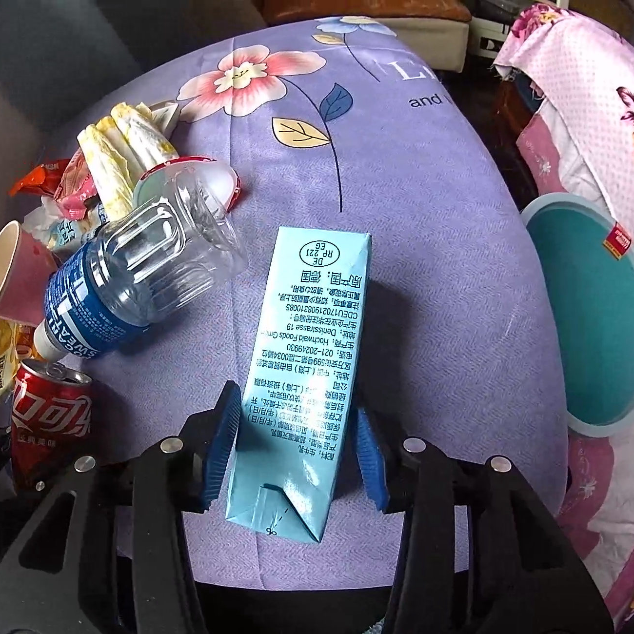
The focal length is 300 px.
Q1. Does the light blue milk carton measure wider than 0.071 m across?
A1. no

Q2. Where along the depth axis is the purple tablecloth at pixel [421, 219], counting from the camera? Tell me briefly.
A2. Close to 0.159 m.

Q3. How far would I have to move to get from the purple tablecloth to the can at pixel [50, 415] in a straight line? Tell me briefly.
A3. Roughly 0.249 m.

